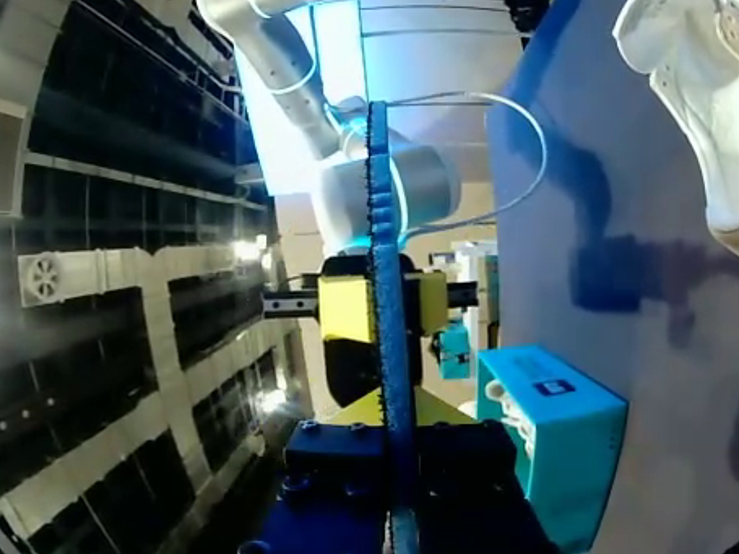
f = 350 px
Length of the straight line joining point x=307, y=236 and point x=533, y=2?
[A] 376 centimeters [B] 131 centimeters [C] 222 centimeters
C
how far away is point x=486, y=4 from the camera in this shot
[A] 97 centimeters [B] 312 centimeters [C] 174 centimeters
C
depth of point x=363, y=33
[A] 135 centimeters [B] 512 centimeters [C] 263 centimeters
A
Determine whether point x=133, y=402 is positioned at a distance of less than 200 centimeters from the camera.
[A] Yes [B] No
B
